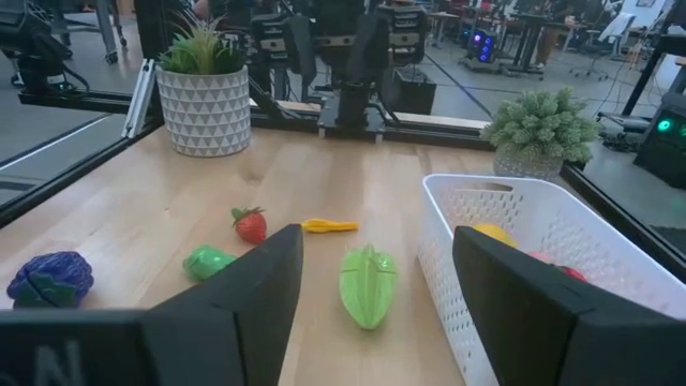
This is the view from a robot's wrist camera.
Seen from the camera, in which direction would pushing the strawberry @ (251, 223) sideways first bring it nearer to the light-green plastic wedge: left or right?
right
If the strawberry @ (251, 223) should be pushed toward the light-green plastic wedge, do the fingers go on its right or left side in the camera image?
left
